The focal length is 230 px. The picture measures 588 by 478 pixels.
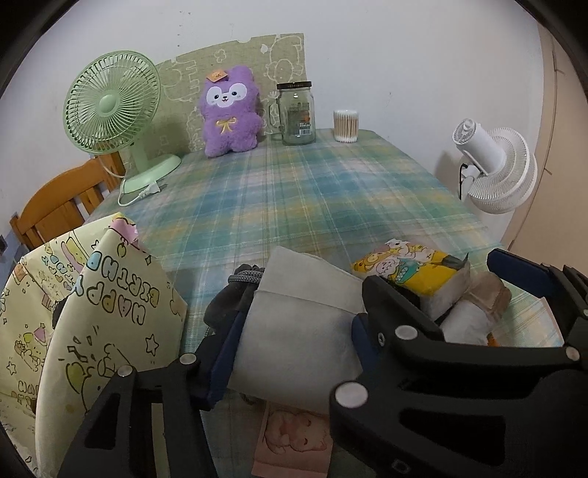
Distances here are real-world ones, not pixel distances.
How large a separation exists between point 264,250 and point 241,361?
134 mm

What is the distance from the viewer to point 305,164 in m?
0.355

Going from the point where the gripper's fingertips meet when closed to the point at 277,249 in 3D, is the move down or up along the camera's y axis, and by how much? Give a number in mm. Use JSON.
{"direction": "up", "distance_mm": 39}

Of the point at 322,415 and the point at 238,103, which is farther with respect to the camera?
the point at 238,103

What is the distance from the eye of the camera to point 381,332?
2.78 inches

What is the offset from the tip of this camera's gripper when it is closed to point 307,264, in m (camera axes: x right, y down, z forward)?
(0.007, -0.031, 0.003)

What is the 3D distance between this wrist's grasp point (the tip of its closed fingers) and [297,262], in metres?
0.032

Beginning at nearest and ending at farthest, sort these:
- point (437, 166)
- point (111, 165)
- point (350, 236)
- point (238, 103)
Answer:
point (350, 236)
point (238, 103)
point (111, 165)
point (437, 166)

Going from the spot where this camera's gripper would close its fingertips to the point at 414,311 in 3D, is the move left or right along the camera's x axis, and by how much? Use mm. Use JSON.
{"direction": "right", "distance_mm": 42}

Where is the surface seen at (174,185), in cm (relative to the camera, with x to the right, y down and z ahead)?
(-22.8, -13.4, 36.2)

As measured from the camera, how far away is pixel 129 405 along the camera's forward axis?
4.3 centimetres

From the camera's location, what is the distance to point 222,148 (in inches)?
16.91

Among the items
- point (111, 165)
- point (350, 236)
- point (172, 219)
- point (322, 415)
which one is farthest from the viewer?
point (111, 165)

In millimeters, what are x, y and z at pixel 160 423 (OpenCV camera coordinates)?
(-80, 97, 87)

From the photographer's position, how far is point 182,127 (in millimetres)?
465

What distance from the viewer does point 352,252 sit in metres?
0.200

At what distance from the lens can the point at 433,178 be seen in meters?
0.306

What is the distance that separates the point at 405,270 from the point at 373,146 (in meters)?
0.396

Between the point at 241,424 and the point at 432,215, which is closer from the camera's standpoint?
the point at 241,424

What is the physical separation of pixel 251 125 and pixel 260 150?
0.199 feet

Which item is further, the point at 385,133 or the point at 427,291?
the point at 385,133

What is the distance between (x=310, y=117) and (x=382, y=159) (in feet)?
0.576

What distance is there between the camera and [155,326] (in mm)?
115

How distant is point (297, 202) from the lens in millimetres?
267

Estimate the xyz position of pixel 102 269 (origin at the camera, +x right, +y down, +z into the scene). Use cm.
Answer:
(-9.2, 0.6, 7.8)

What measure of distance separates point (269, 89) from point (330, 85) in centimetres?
15.3

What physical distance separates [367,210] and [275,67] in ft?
1.465
